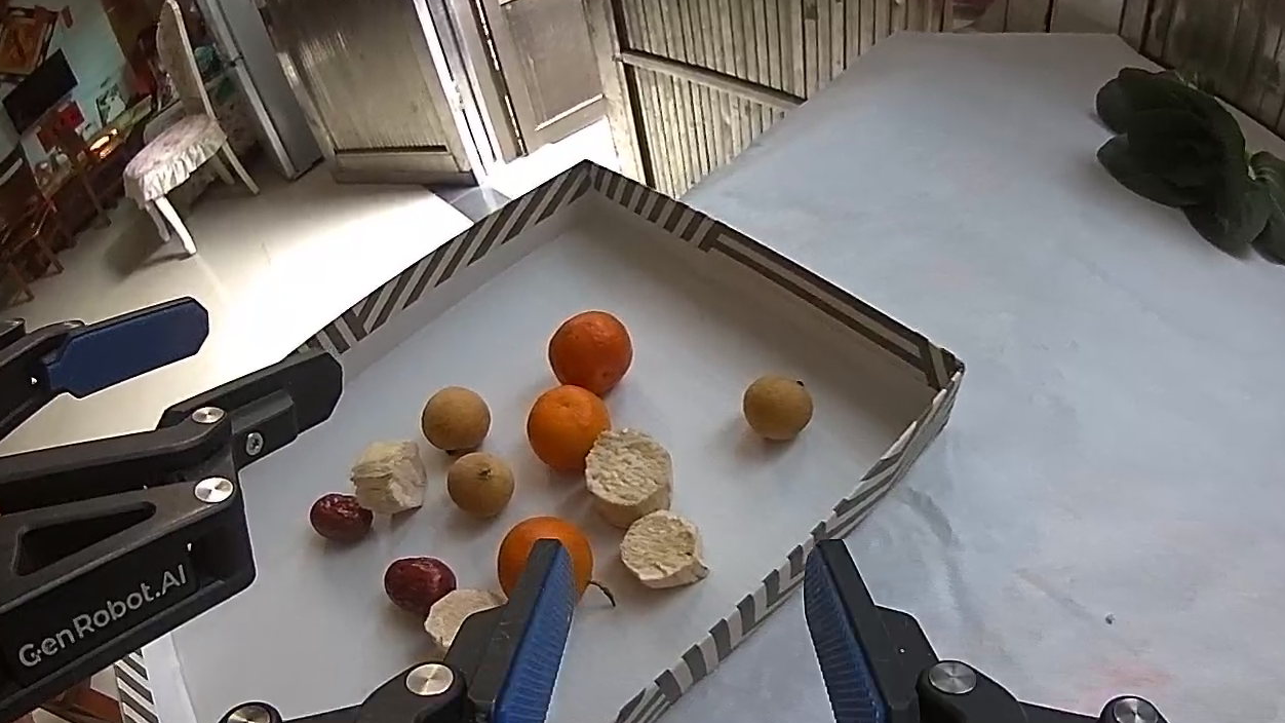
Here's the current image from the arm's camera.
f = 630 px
**Let's figure out how wide the pale cut chunk located at x=659, y=546 is. I need it in centimetres. Round it. Just the number.**
3

**From the camera's point of view, is the orange located at x=590, y=351 or the pale cut chunk located at x=659, y=546 farther away?**
orange

